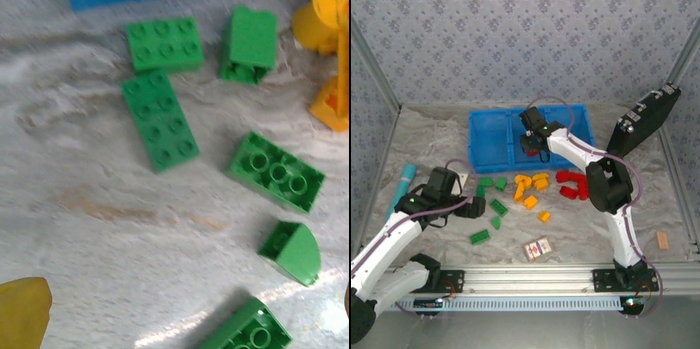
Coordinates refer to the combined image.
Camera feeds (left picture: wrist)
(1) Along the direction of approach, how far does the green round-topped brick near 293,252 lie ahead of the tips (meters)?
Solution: 0.084 m
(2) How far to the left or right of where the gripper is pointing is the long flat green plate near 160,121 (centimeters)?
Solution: Left: 2.4 cm
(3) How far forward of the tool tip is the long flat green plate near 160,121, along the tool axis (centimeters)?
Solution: 12.4 cm
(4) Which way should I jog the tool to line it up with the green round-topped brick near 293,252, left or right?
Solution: Right
